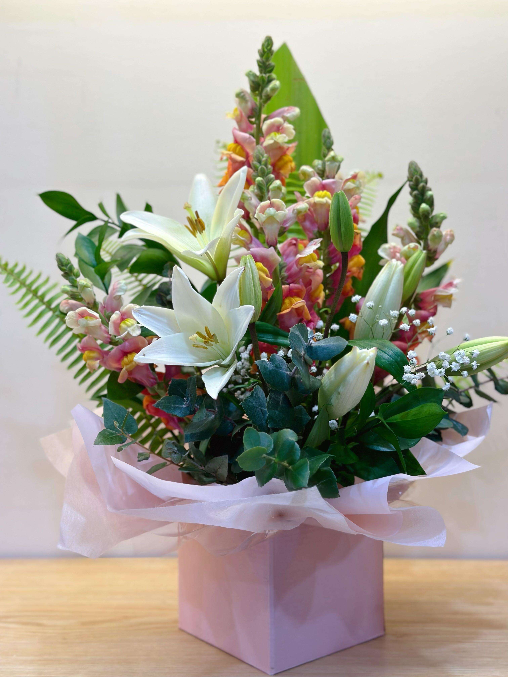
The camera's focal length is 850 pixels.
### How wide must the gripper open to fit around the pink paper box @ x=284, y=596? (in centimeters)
about 13.5 centimeters

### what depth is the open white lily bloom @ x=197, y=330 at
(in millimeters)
about 774 millimeters

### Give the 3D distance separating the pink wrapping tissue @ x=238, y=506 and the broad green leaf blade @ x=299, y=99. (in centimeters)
about 53.8 centimeters

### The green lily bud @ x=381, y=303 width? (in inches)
about 1.4 inches

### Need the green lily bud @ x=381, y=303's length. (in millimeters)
about 81 millimeters

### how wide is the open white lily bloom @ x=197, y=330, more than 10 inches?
no

